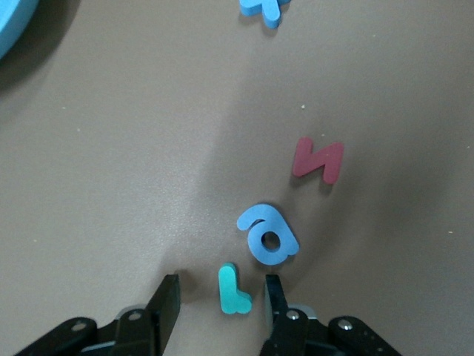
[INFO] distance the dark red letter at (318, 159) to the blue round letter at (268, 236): 50 mm
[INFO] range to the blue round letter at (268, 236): 158 mm
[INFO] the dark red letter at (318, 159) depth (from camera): 154 mm
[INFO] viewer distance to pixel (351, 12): 160 mm
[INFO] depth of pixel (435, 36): 157 mm
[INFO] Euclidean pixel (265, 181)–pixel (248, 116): 38 mm
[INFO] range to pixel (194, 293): 161 mm
